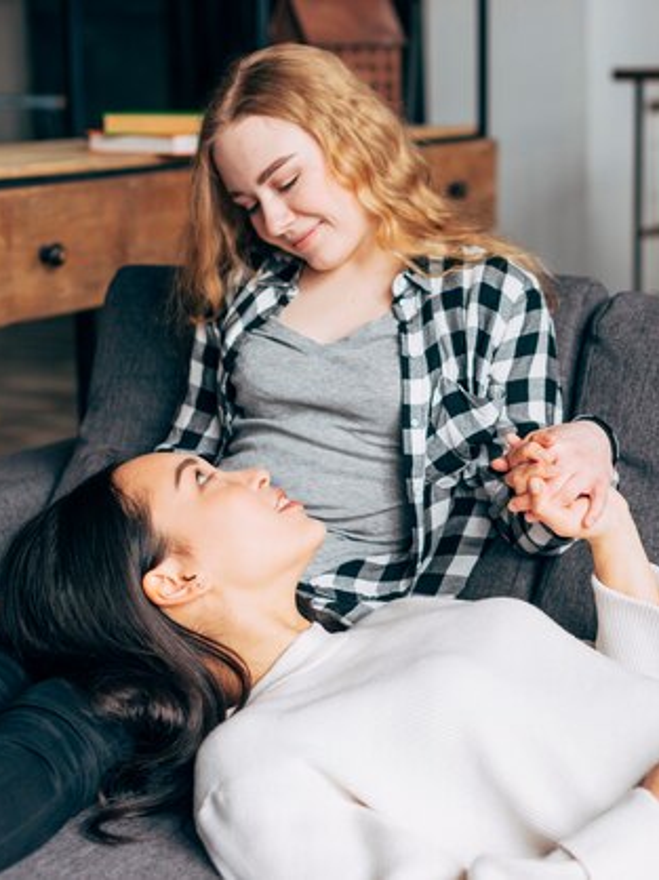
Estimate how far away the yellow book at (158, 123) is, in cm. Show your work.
Edges: (101, 123), (201, 123)
Real span ≈ 17.2 cm
Span in pixels = 201 − 101 = 100 px
Focal length ≈ 1620 px
Depth = focal length × real span ÷ span in pixels = 1620 × 17.2 ÷ 100 = 278.6 cm
